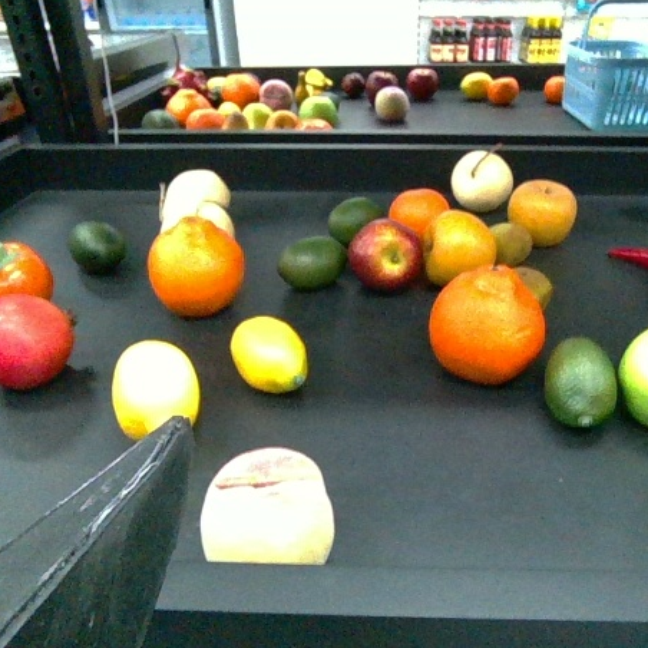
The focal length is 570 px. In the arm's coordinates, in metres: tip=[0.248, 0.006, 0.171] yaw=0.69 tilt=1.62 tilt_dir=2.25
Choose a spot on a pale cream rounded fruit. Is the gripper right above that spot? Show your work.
Pale cream rounded fruit: pixel (267, 505)
Where the gripper would land: below the picture
Error right in the picture ≈ -0.075 m
Error up in the picture ≈ 0.167 m
Picture right, in the arm's axes = (cos(yaw), sin(yaw)) = (cos(0.69), sin(0.69)) = (0.771, 0.637)
Picture up, in the arm's axes = (-sin(yaw), cos(yaw)) = (-0.637, 0.771)
Move = error right × picture right + error up × picture up = -0.075 × (0.771, 0.637) + 0.167 × (-0.637, 0.771) = (-0.164, 0.081) m
Goal = tip + move = (0.248, 0.006) + (-0.164, 0.081) = (0.084, 0.087) m
Distance to move = √((-0.164)² + 0.081²) = 0.183 m
Lined up (within 0.02 m)? 0.183 ≥ 0.02, so no
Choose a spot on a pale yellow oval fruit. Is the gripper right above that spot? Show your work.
Pale yellow oval fruit: pixel (155, 387)
Where the gripper would land: below the picture
Error right in the picture ≈ -0.181 m
Error up in the picture ≈ 0.287 m
Picture right, in the arm's axes = (cos(yaw), sin(yaw)) = (cos(0.69), sin(0.69)) = (0.771, 0.637)
Picture up, in the arm's axes = (-sin(yaw), cos(yaw)) = (-0.637, 0.771)
Move = error right × picture right + error up × picture up = -0.181 × (0.771, 0.637) + 0.287 × (-0.637, 0.771) = (-0.322, 0.106) m
Goal = tip + move = (0.248, 0.006) + (-0.322, 0.106) = (-0.074, 0.112) m
Distance to move = √((-0.322)² + 0.106²) = 0.339 m
Lined up (within 0.02 m)? 0.339 ≥ 0.02, so no
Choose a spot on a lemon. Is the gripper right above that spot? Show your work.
Lemon: pixel (270, 351)
Where the gripper would land: below the picture
Error right in the picture ≈ -0.100 m
Error up in the picture ≈ 0.342 m
Picture right, in the arm's axes = (cos(yaw), sin(yaw)) = (cos(0.69), sin(0.69)) = (0.771, 0.637)
Picture up, in the arm's axes = (-sin(yaw), cos(yaw)) = (-0.637, 0.771)
Move = error right × picture right + error up × picture up = -0.100 × (0.771, 0.637) + 0.342 × (-0.637, 0.771) = (-0.295, 0.200) m
Goal = tip + move = (0.248, 0.006) + (-0.295, 0.200) = (-0.047, 0.206) m
Distance to move = √((-0.295)² + 0.200²) = 0.356 m
Lined up (within 0.02 m)? 0.356 ≥ 0.02, so no
